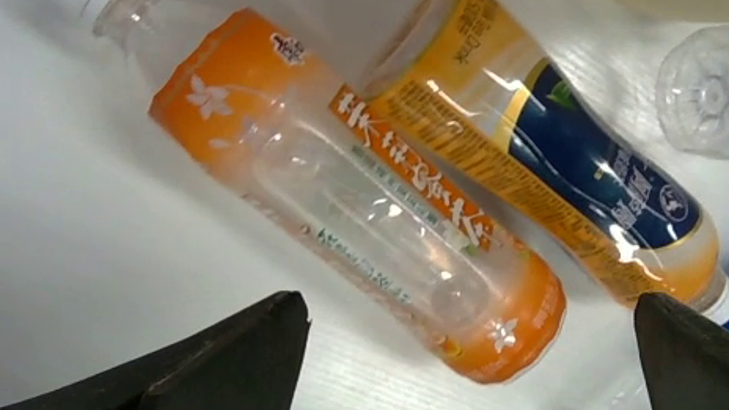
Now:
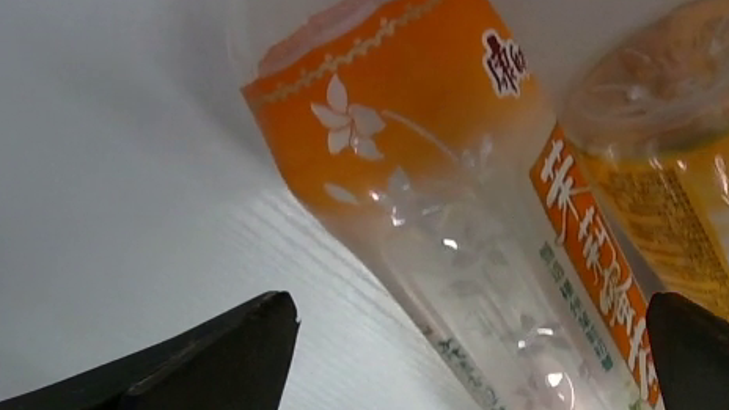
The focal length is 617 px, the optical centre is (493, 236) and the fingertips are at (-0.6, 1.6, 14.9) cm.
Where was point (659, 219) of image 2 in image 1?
[425, 118]
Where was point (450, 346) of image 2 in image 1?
[325, 234]
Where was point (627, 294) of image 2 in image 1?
[440, 182]
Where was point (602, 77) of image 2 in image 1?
[379, 61]
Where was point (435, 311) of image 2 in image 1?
[304, 209]
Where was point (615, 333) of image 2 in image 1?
[433, 202]
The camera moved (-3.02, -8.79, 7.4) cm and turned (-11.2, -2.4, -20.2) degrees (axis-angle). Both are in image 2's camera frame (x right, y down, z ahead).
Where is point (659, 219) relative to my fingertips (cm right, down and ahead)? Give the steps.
Same point in image 1: (425, 118)
Lens distortion: small
With the camera's turn undone = (425, 118) rotated by (11.2, 2.4, 20.2) degrees = (517, -24)
Shift in y = -24 − 219 = -243 px
Pixels from centre = -24 − 236 = -260 px
Depth = (focal length × move down − pixels from centre × move ahead) ÷ shift = (617 × (-8.79) − (-260) × 7.4) ÷ (-243) = (-5423.43 − (-1924)) ÷ (-243) = -3499.43 ÷ (-243) = 14.4 cm
Right of the camera = (x − centre x) × depth ÷ focal length = (659 − 493) × 14.4 ÷ 617 = 3.9 cm
Down from the camera = (y − centre y) × depth ÷ focal length = (219 − 236) × 14.4 ÷ 617 = -0.4 cm
Offset = (right, down, depth) − fingertips = (3.9, -0.4, 14.4) − (-0.6, 1.6, 14.9) = (4.5, -2.0, -0.5) cm
If I closed now, would that point be between the fingertips? maybe
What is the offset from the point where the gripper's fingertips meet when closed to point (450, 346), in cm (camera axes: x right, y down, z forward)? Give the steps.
Same point in image 1: (325, 234)
Lens distortion: small
With the camera's turn undone = (325, 234) rotated by (11.2, 2.4, 20.2) degrees = (380, 60)
Shift in y = 60 − 346 = -286 px
Pixels from centre = 60 − 236 = -176 px
Depth = (focal length × move down − pixels from centre × move ahead) ÷ shift = (617 × (-8.79) − (-176) × 7.4) ÷ (-286) = (-5423.43 − (-1302.4)) ÷ (-286) = -4121.03 ÷ (-286) = 14.4 cm
Right of the camera = (x − centre x) × depth ÷ focal length = (450 − 493) × 14.4 ÷ 617 = -1.0 cm
Down from the camera = (y − centre y) × depth ÷ focal length = (346 − 236) × 14.4 ÷ 617 = 2.6 cm
Offset = (right, down, depth) − fingertips = (-1.0, 2.6, 14.4) − (-0.6, 1.6, 14.9) = (-0.4, 1.0, -0.5) cm
If I closed now, would that point be between the fingertips? yes
